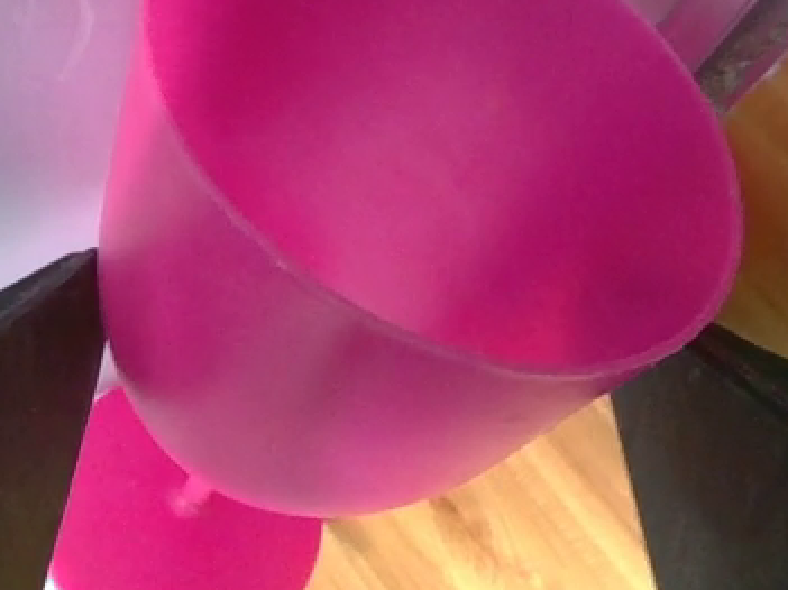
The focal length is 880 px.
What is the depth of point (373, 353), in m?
0.086
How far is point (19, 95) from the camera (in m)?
0.122
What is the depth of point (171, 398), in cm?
11.4
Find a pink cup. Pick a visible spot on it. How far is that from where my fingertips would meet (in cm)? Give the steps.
Where the fingertips would meet: pixel (350, 283), depth ≈ 14.9 cm
Pink cup: pixel (423, 198), depth ≈ 15.0 cm
Forward = object depth - fingertip depth = 15.0 - 14.9 = 0.1 cm
Right of the fingertips ≈ 1.2 cm
Down from the fingertips ≈ -1.4 cm
Straight-line distance = sqrt(forward^2 + right^2 + down^2) = sqrt(0.1^2 + 1.2^2 + (-1.4)^2) = 1.8 cm
